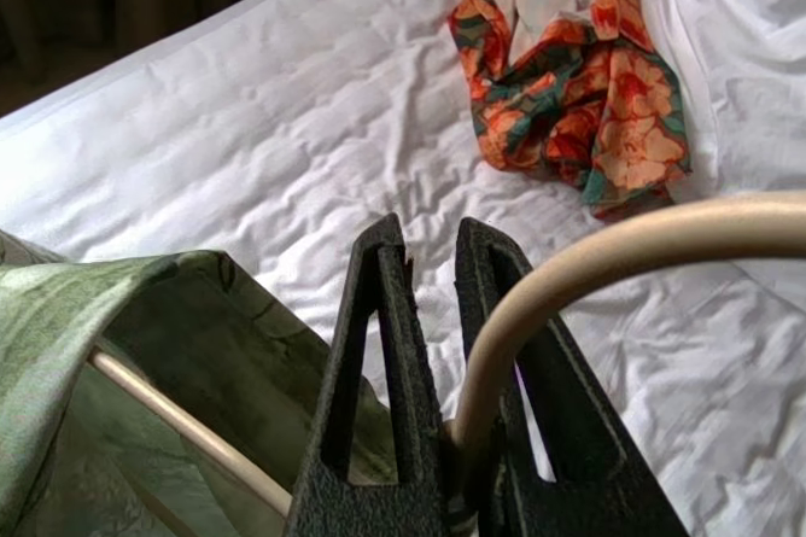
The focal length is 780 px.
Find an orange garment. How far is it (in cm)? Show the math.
Position in the image: (573, 77)
Endpoints: (469, 96), (655, 49)
Size in pixels = √((655 - 469)² + (96 - 49)²) = 192 px
Real size ≈ 22.5 cm
Distance = focal length · real size / size in pixels = 780 · 22.5 / 192 = 91.4 cm
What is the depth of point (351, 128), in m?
0.938
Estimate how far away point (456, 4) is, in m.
1.066
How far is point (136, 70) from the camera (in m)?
0.940
